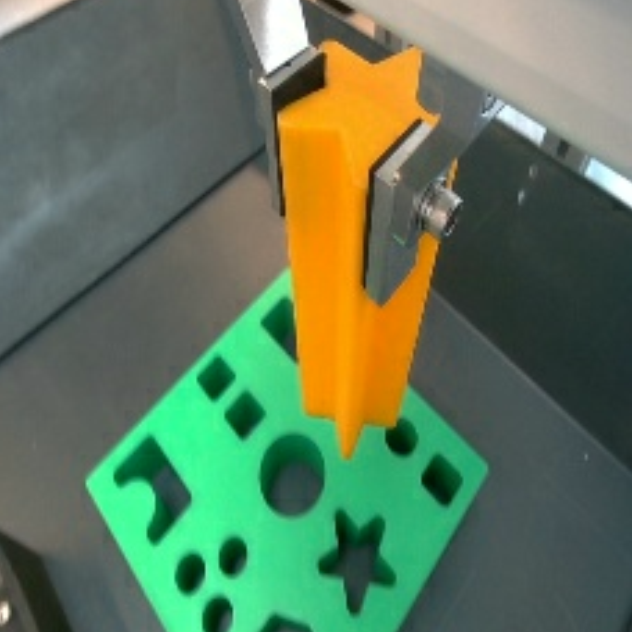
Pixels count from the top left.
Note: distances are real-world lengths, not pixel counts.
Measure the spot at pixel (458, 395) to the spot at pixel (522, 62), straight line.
Roughly 37.8 cm.
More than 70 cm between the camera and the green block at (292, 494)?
No.
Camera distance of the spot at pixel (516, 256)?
Roughly 38.1 cm.
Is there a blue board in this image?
No.
